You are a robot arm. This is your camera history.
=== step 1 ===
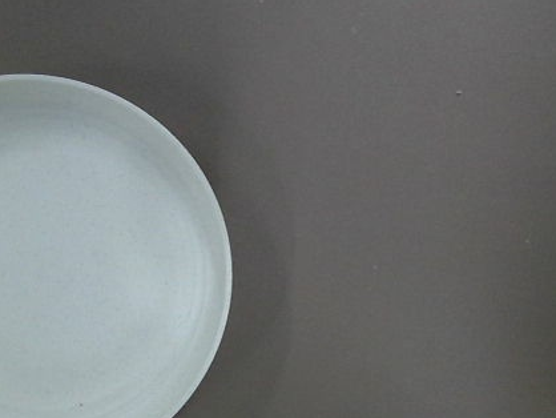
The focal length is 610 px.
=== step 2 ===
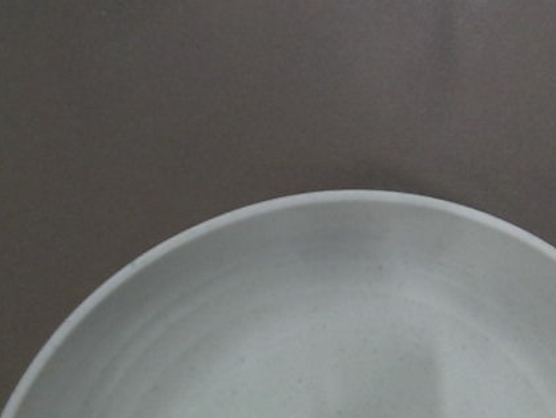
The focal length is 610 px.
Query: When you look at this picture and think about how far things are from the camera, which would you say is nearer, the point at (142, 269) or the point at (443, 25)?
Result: point at (142, 269)
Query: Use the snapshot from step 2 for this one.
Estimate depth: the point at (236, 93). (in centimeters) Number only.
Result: 19.5
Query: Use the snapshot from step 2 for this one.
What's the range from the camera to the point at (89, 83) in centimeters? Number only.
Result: 19.5
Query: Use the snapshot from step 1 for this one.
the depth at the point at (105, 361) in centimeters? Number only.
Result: 32.8
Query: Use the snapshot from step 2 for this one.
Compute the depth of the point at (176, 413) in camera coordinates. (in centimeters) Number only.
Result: 17.9
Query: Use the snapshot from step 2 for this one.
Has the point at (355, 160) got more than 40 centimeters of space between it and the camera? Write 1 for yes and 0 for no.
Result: 0
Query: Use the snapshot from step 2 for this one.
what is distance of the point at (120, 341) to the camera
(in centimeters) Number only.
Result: 16.9
